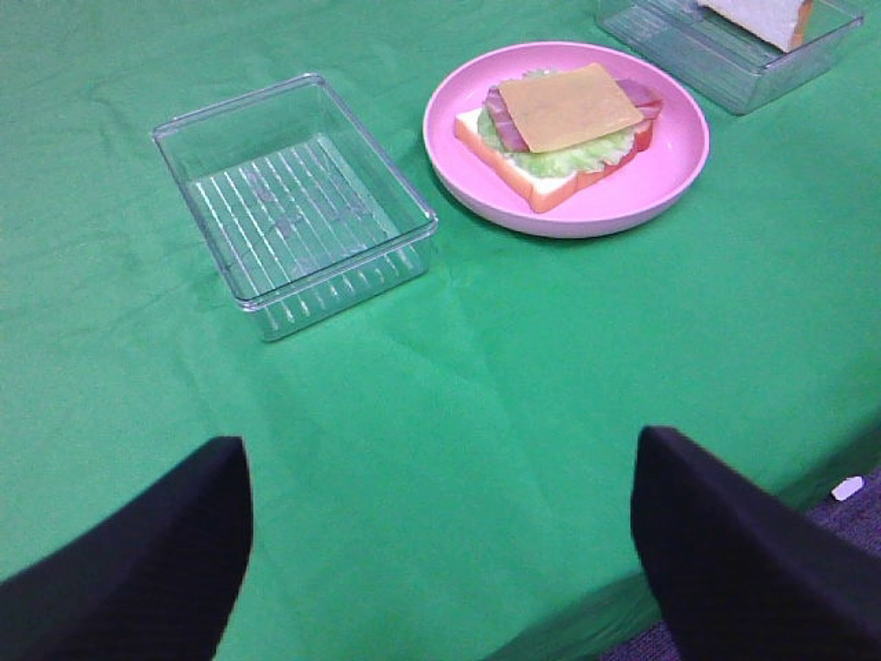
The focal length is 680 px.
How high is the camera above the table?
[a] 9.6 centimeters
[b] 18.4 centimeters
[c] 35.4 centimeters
c
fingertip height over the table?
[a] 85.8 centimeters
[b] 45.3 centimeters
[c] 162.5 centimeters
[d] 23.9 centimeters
d
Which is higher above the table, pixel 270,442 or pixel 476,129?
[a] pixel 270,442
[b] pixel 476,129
b
